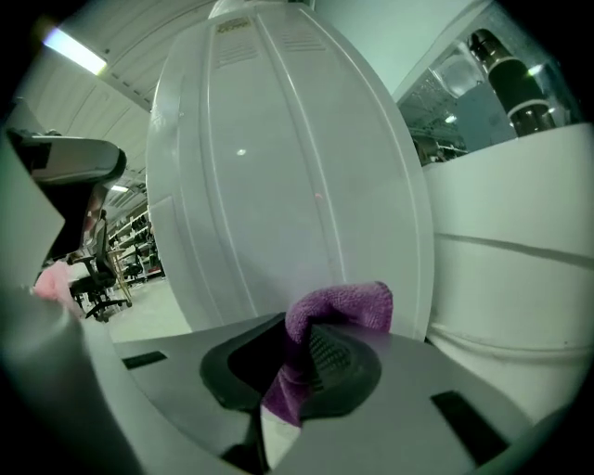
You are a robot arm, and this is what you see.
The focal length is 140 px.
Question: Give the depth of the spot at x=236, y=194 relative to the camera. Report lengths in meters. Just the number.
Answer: 0.15

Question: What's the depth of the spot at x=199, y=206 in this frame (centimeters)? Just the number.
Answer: 14

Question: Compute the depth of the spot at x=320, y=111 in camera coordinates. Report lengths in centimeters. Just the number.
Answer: 16

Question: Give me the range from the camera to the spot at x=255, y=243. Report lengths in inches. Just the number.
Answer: 6

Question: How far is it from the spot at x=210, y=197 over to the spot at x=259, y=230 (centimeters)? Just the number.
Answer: 7

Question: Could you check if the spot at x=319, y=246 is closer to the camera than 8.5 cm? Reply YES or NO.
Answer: NO

